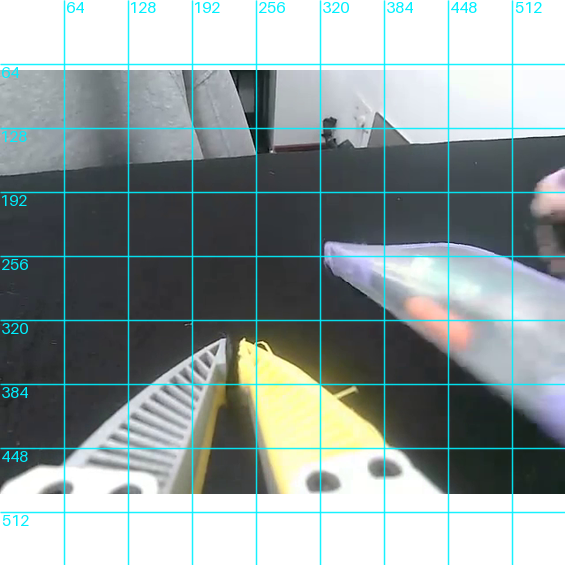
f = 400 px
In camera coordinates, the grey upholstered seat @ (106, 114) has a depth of 19 inches.
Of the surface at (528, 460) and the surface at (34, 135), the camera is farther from the surface at (34, 135).
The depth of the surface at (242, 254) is 13 inches.
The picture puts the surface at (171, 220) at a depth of 14 inches.
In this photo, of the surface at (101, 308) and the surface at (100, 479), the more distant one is the surface at (101, 308).
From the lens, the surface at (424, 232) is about 14 inches away.
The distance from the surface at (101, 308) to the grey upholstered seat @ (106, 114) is 11 inches.
